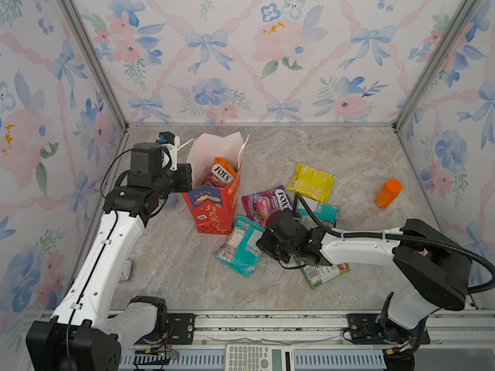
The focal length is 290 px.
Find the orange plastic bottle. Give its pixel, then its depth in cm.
(391, 189), 91.5 cm
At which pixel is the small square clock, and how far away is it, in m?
(125, 275), 0.815 m
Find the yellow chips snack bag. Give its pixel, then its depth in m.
(308, 182), 1.009 m
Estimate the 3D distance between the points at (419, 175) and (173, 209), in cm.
94.8
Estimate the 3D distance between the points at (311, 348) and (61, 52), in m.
1.08
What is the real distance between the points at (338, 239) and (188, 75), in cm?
78.9
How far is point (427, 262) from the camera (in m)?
0.46
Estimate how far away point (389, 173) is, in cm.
107.9
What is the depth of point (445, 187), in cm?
99.0
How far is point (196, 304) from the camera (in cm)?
79.6
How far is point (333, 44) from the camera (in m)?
1.00
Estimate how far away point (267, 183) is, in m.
1.05
